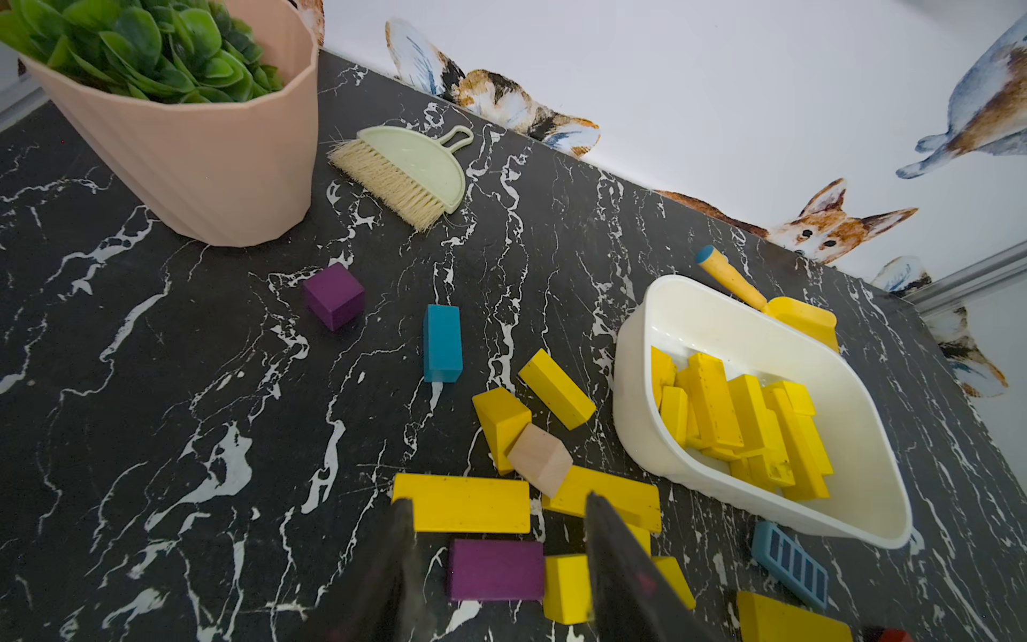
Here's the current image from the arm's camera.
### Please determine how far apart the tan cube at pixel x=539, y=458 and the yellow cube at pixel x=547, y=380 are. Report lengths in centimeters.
5.9 centimeters

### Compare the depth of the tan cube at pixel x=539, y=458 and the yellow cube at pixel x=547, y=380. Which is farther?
the yellow cube

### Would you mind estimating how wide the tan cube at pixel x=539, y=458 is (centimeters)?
3.9 centimeters

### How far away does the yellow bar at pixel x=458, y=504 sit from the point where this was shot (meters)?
0.227 meters

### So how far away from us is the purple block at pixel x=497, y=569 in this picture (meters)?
0.217 meters

